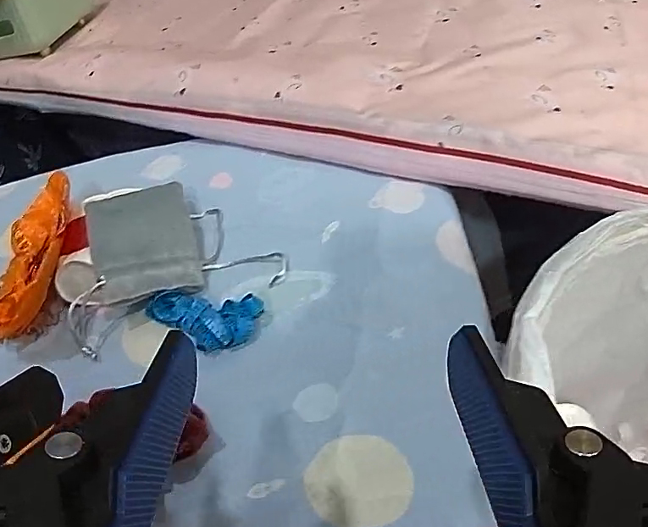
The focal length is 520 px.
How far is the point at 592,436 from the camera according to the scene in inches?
3.06

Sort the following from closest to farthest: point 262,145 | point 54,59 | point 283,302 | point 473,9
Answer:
point 283,302
point 262,145
point 473,9
point 54,59

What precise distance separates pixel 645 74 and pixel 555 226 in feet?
0.549

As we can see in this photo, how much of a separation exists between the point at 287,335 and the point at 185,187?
17.4 centimetres

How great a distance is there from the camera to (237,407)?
0.283m

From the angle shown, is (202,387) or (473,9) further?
(473,9)

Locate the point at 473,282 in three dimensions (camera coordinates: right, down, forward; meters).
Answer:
(0.092, 0.013, 0.316)

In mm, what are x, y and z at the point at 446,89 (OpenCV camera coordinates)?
(96, -133, 383)

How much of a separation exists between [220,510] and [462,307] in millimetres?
176

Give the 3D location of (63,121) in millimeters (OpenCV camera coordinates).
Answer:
(-427, -223, 760)

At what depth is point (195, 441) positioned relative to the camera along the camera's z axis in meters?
0.263

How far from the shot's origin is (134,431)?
3.28 inches

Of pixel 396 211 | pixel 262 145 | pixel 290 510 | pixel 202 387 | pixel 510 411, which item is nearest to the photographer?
pixel 510 411

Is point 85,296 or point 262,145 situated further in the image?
point 262,145

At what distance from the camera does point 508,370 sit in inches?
9.90

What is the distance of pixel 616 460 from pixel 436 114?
0.323 meters

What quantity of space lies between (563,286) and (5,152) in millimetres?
761

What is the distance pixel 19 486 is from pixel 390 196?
0.328 m

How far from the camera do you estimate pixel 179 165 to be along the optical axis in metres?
0.436

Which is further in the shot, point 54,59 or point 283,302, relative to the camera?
point 54,59

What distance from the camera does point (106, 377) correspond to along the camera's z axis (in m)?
0.308

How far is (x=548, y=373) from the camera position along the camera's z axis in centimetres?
24.2

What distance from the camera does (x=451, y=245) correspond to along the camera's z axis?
13.24 inches
